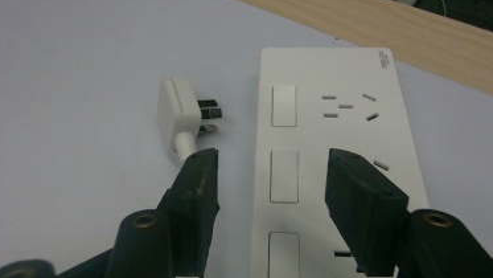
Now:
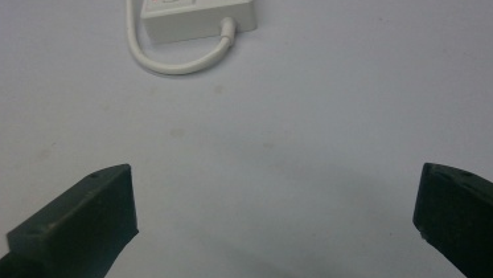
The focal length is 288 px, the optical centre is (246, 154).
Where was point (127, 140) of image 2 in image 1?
out of view
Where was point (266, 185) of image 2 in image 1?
out of view
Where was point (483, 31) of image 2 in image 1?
out of view
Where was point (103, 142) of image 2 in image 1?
out of view
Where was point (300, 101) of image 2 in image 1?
out of view
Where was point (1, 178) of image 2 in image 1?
out of view
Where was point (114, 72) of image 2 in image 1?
out of view
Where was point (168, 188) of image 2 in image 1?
out of view
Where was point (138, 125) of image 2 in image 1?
out of view
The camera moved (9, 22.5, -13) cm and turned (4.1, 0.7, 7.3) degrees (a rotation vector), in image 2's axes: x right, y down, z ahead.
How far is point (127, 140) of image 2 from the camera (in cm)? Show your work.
Same point in image 1: out of view, so can't triangulate
Depth by eye ≈ 18.3 cm
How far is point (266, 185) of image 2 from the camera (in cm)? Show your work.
Same point in image 1: out of view, so can't triangulate
Depth by eye ≈ 15.6 cm
